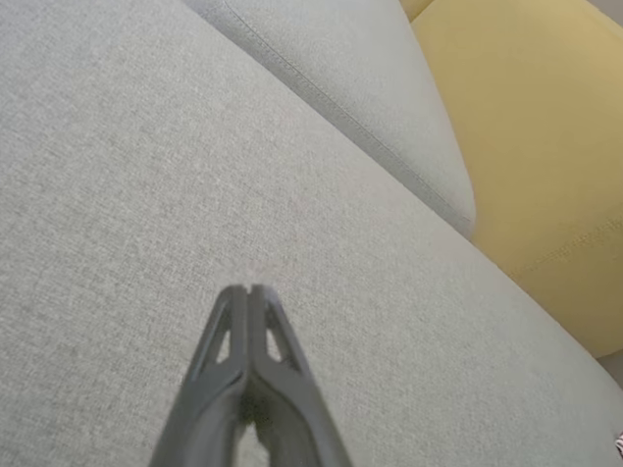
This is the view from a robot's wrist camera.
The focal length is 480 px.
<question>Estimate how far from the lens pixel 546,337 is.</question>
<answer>20.6 in</answer>
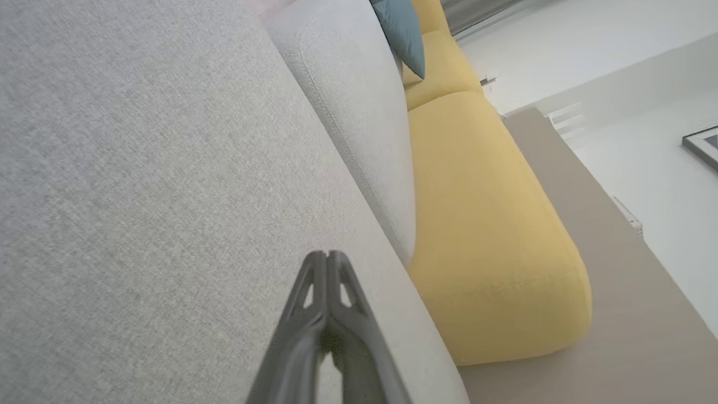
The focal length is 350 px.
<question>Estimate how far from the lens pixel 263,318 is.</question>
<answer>8.1 in</answer>
